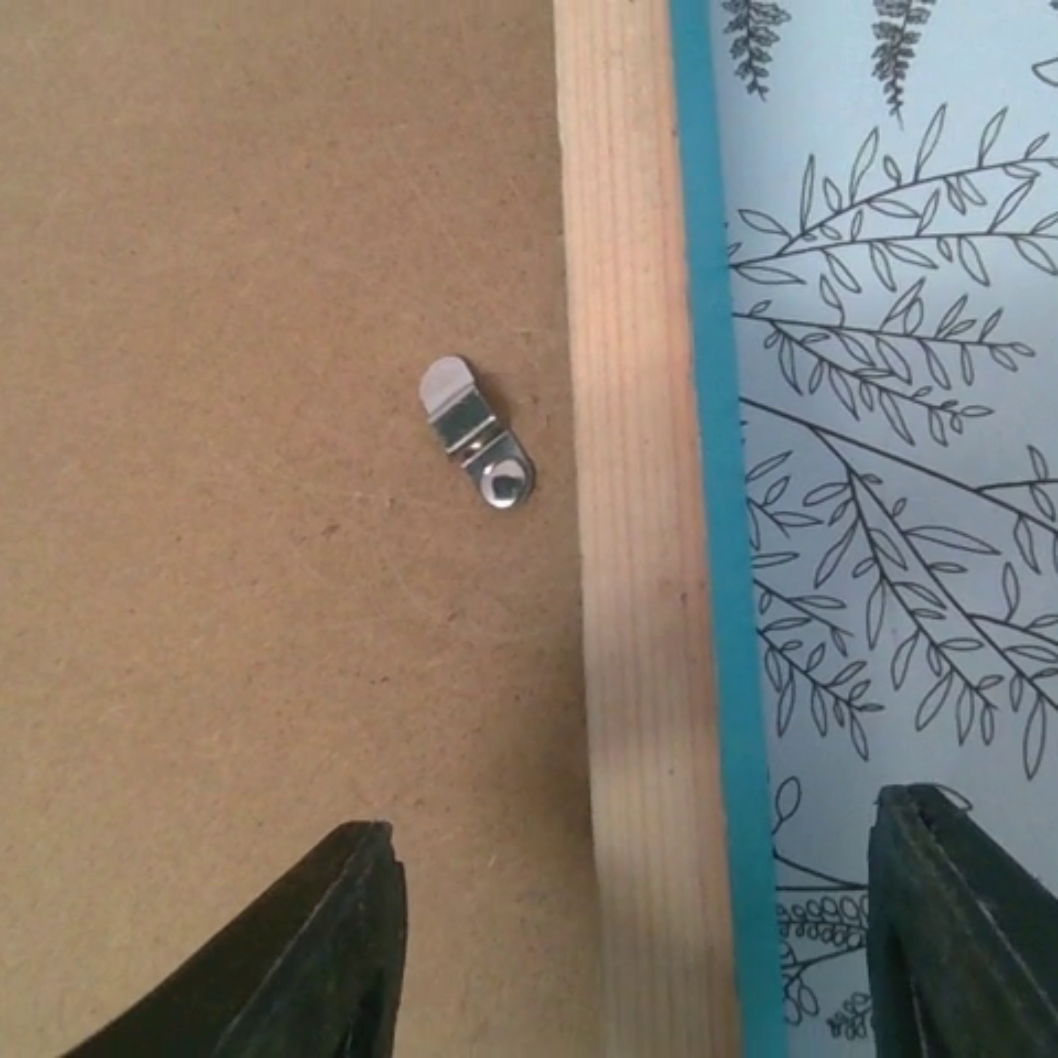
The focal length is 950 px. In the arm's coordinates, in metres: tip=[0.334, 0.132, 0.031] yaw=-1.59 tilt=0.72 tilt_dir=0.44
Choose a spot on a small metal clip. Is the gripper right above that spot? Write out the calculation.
Small metal clip: at (477, 430)
Where the gripper would land: (633, 859)
Offset right in the image ≈ -0.021 m
Offset up in the image ≈ 0.052 m
Image right, in the arm's axes = (cos(yaw), sin(yaw)) = (cos(-1.59), sin(-1.59)) = (-0.019, -1.000)
Image up, in the arm's axes = (-sin(yaw), cos(yaw)) = (1.000, -0.019)
Move = offset right * image right + offset up * image up = -0.021 * (-0.019, -1.000) + 0.052 * (1.000, -0.019) = (0.052, 0.020) m
Goal = tip + move = (0.334, 0.132) + (0.052, 0.020) = (0.386, 0.152) m
Distance to move = sqrt(0.052^2 + 0.020^2) = 0.056 m
Lined up (within 0.02 m)? 0.056 >= 0.02, so no
